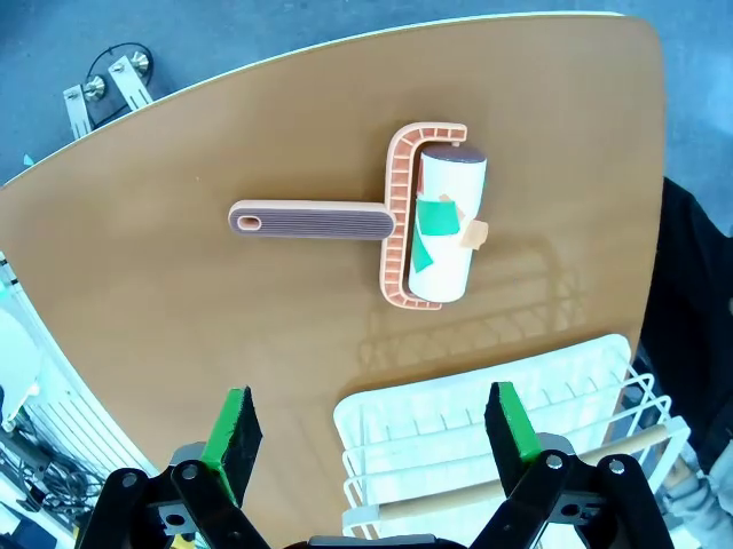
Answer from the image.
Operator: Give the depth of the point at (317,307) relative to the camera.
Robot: 0.33 m
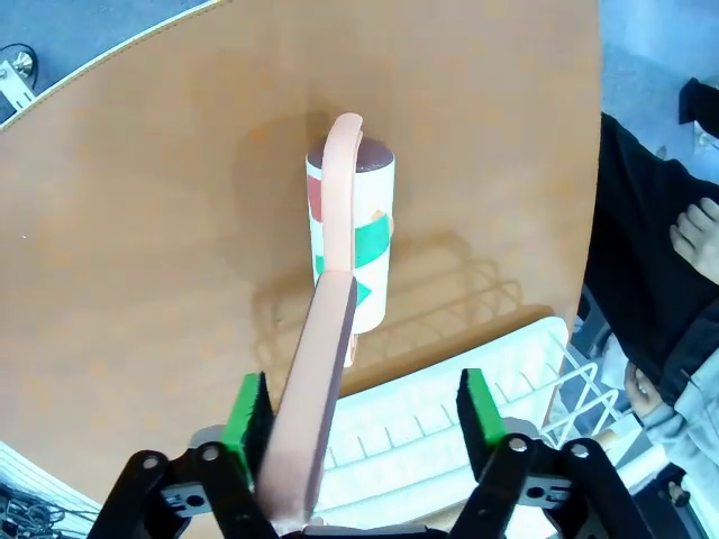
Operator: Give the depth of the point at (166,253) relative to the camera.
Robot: 0.22 m
